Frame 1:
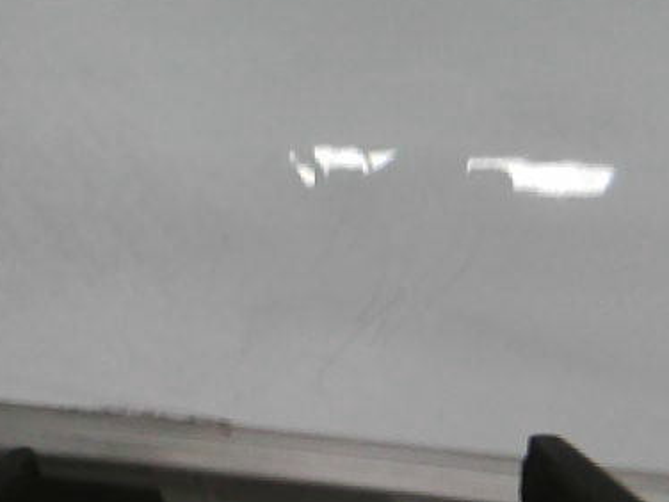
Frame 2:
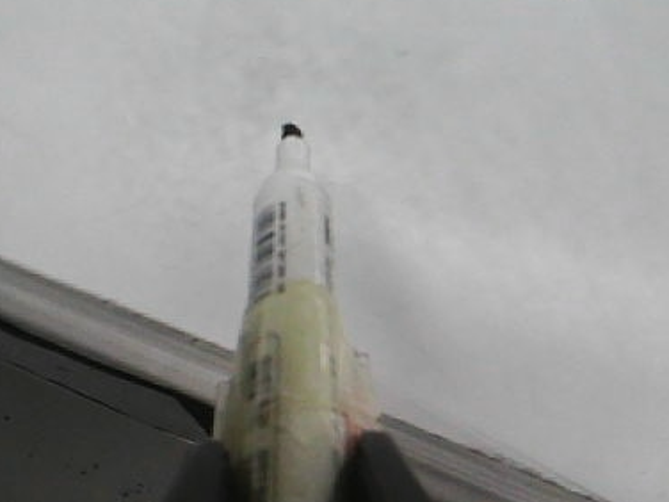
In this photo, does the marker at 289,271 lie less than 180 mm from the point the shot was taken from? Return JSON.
{"answer": true}

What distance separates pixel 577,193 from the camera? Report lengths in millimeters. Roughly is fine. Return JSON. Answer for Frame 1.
{"answer_mm": 276}

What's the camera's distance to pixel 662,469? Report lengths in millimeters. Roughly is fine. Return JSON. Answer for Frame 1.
{"answer_mm": 292}

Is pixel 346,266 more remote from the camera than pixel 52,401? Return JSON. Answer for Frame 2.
{"answer": false}

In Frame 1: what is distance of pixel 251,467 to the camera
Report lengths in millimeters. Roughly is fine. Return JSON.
{"answer_mm": 302}

